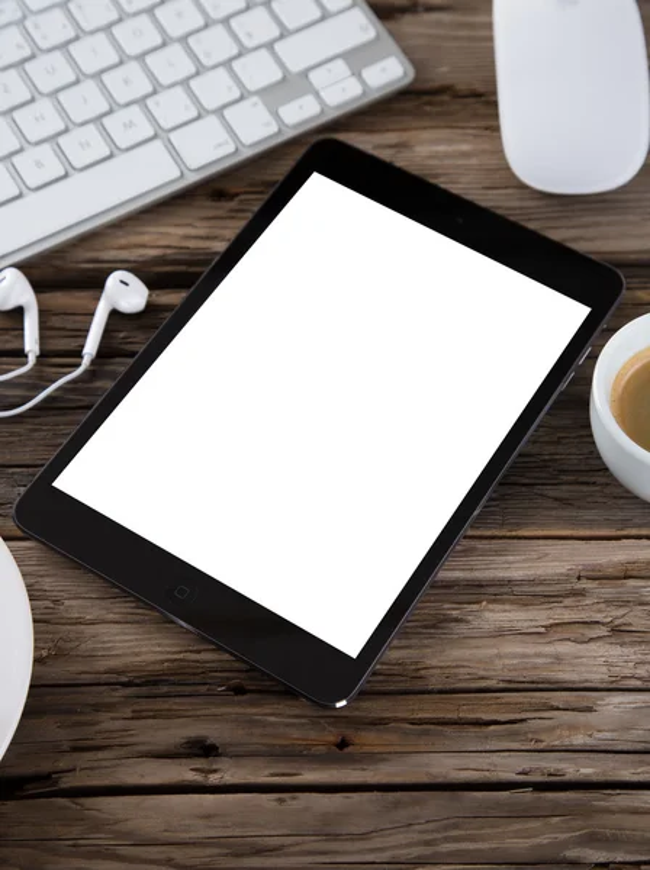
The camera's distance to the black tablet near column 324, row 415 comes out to 615 mm.
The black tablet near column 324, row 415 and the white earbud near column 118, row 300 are 98 mm apart.
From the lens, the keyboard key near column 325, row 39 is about 679 mm away.
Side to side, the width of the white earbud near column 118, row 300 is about 15 mm.
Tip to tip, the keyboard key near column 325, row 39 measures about 39 mm.
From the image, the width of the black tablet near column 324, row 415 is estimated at 133 mm.
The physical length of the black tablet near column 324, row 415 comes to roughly 193 mm.
